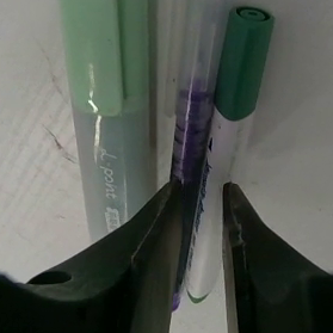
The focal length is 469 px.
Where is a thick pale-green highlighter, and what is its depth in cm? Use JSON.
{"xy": [104, 166], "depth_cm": 14.9}
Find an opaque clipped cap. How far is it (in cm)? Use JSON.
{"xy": [97, 29], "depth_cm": 11.9}
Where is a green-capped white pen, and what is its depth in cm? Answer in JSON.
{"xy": [210, 178], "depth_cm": 15.2}
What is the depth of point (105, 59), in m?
0.123
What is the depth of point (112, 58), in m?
0.123
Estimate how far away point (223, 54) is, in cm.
12.8
